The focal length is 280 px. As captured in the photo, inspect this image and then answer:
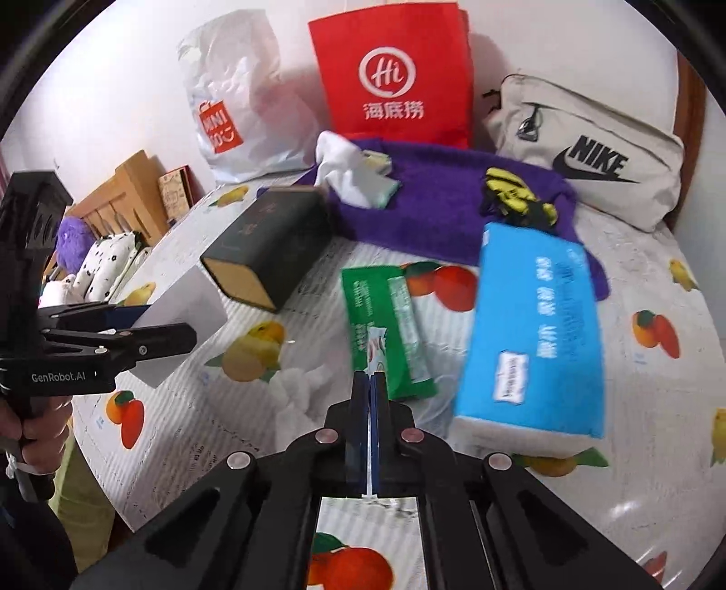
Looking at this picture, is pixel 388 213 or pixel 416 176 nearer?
pixel 388 213

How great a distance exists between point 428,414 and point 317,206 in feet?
0.68

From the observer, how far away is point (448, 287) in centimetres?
23.7

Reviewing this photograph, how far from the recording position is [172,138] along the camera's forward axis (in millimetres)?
573

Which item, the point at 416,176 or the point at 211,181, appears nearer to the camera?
the point at 416,176

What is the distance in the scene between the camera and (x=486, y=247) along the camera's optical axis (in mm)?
184

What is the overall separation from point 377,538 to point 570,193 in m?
0.38

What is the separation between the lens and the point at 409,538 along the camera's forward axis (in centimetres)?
12.2

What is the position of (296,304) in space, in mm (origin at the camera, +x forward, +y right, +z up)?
(249, -66, 4)

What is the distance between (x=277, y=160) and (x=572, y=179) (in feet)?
1.52

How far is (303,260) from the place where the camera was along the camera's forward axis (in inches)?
10.15

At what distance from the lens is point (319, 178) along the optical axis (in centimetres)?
27.7

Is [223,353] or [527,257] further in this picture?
[223,353]

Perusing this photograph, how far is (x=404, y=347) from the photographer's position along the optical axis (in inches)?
8.00

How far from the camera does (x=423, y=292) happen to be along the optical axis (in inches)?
9.38

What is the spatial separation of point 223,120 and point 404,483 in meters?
0.50

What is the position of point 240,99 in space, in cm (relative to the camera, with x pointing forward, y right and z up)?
(30.0, -19.4, 31.6)

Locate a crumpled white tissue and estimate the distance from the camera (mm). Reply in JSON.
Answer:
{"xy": [302, 386], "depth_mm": 197}
